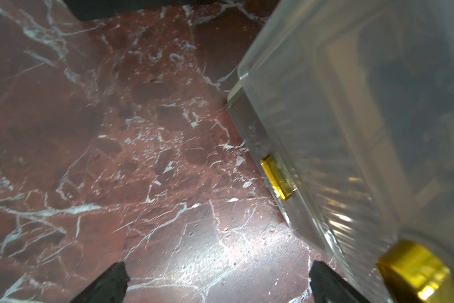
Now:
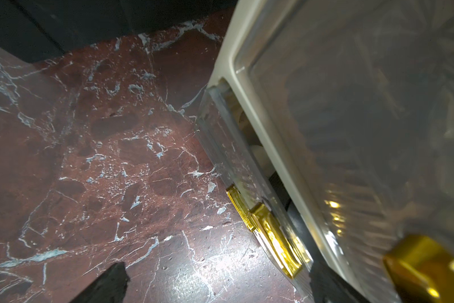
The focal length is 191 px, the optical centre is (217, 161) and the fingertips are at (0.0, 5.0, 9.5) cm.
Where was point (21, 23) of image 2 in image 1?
out of view
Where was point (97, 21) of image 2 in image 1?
out of view
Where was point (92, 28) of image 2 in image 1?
out of view
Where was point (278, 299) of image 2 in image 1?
[293, 276]
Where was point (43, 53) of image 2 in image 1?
[97, 12]
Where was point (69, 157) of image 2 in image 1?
[109, 116]
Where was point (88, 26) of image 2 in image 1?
out of view
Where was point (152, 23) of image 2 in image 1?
out of view
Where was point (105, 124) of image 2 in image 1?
[145, 89]
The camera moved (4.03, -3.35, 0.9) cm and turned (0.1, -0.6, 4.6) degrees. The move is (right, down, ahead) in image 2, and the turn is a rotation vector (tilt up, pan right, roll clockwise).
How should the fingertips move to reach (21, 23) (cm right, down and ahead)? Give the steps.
In image 1: out of view, so can't triangulate
Estimated depth ≈ 15.2 cm
Right of the camera ≈ -15.6 cm
Down from the camera ≈ -10.3 cm
From the fingertips = (right, down, depth) - fingertips = (-15.6, -10.3, 15.2) - (0.0, 5.0, 9.5) = (-15.6, -15.3, 5.7) cm
Would the fingertips close on that exact spot? no
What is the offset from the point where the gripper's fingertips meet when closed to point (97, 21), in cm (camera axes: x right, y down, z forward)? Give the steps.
In image 1: out of view, so can't triangulate
Estimated depth ≈ 18.2 cm
Right of the camera ≈ -11.5 cm
Down from the camera ≈ -12.5 cm
From the fingertips = (right, down, depth) - fingertips = (-11.5, -12.5, 18.2) - (0.0, 5.0, 9.5) = (-11.5, -17.5, 8.7) cm
Would the fingertips close on that exact spot? no
